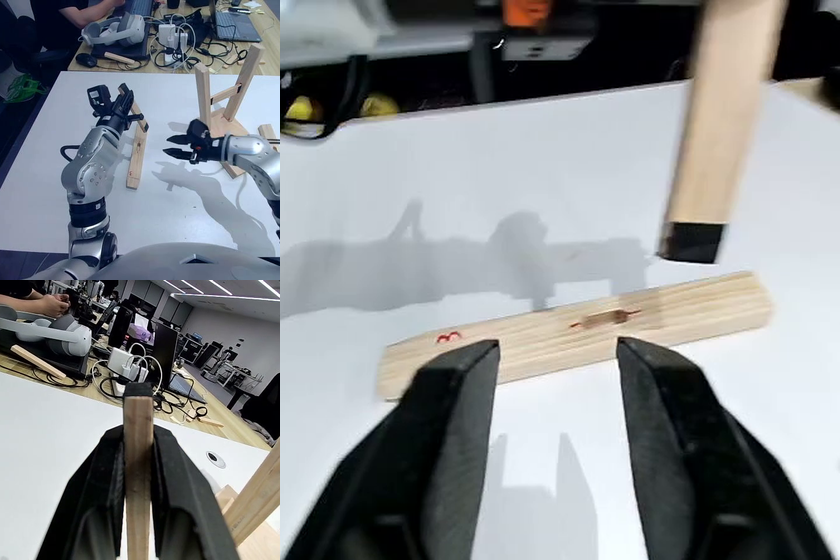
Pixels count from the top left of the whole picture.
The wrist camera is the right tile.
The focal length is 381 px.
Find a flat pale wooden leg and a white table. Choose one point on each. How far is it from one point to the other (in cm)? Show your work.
Flat pale wooden leg: pixel (697, 310), depth: about 23.8 cm
White table: pixel (306, 214), depth: about 33.3 cm
Gap across the image: about 31.9 cm
Depth gap = 33.3 - 23.8 = 9.5 cm
Straight-line distance = sqrt(gap across the image^2 + depth gap^2) = sqrt(31.9^2 + 9.5^2) = 33.3 cm
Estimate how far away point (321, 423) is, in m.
0.212
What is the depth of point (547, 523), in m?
0.178
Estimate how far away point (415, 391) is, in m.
0.070
